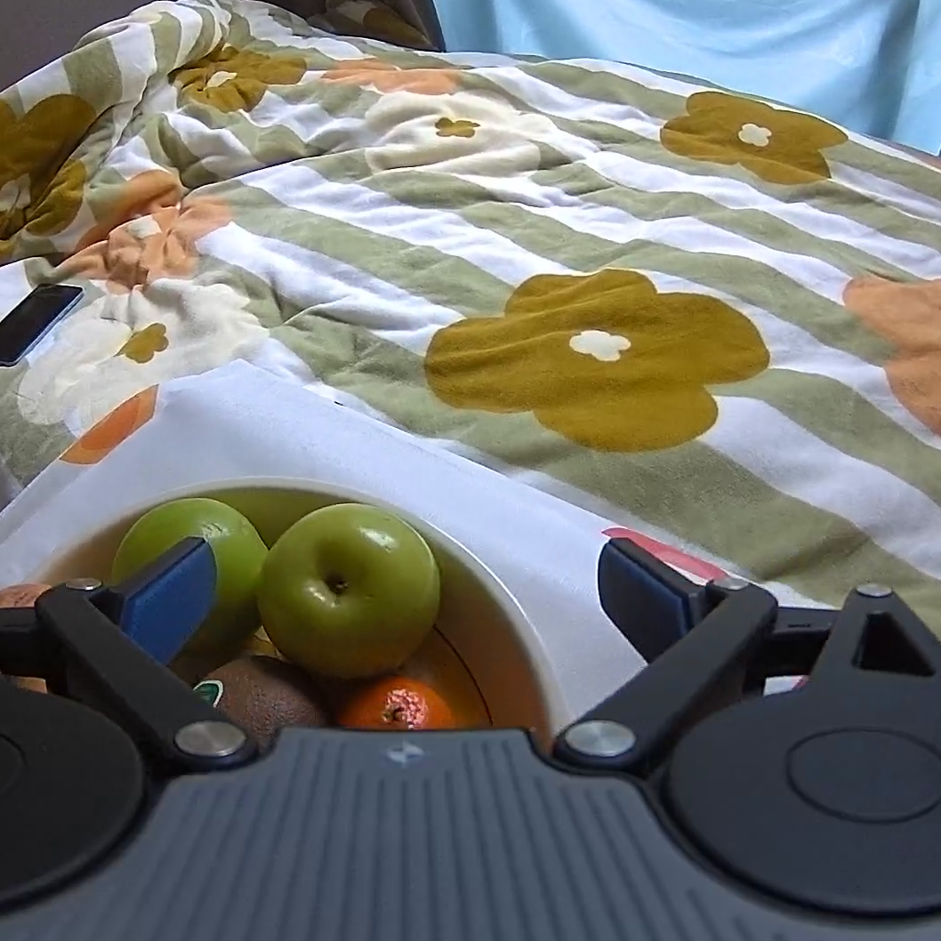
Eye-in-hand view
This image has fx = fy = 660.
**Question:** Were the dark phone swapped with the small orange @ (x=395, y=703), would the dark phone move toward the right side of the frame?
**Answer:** Yes

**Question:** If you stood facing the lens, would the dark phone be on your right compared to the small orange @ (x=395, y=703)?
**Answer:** Yes

